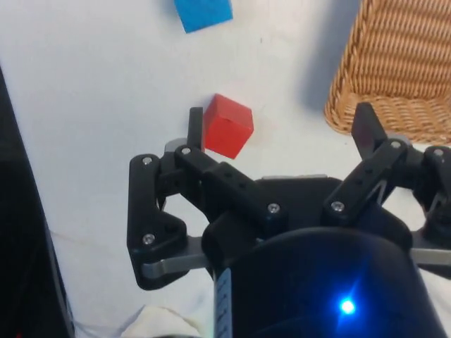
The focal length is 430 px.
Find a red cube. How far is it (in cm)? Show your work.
Pixel: (227, 127)
Edge pixels: (214, 151), (237, 103)
Size in pixels = √((237 − 214)² + (151 − 103)²) = 53 px
Real size ≈ 6.6 cm
Depth = focal length × real size / size in pixels = 430 × 6.6 / 53 = 53.5 cm
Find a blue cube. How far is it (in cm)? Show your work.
Pixel: (203, 12)
Edge pixels: (179, 16), (232, 16)
Size in pixels = 232 − 179 = 53 px
Real size ≈ 5.0 cm
Depth = focal length × real size / size in pixels = 430 × 5.0 / 53 = 40.6 cm
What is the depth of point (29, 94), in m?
0.52
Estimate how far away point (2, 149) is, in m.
1.41
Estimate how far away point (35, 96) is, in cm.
52.1
